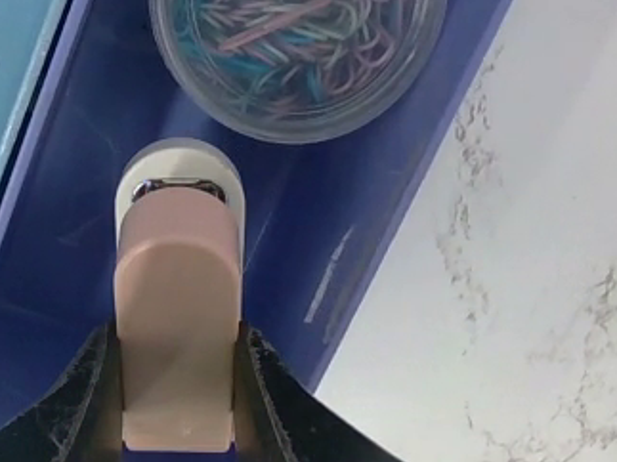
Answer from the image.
> camera to the point at (574, 92) distance pls
In cm, please. Return JSON.
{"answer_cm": 22.9}
> What's the distance from my viewpoint to the point at (438, 65)? In cm, please. Return JSON.
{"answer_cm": 15.6}
> I need to know: is the point at (505, 459) over 40 centimetres from the camera? Return JSON.
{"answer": false}
> What's the camera depth reading for the point at (589, 25)? In cm, please. Return JSON.
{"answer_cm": 22.4}
> What's the distance to the point at (554, 111) from the camera position? In cm, please. Return JSON.
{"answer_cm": 22.9}
> How far does the point at (491, 434) lie from the point of view of this shot? In cm, please. Return JSON.
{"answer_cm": 25.8}
> The point at (482, 331) is how far from the camera? In cm, please. Return JSON.
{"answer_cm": 24.6}
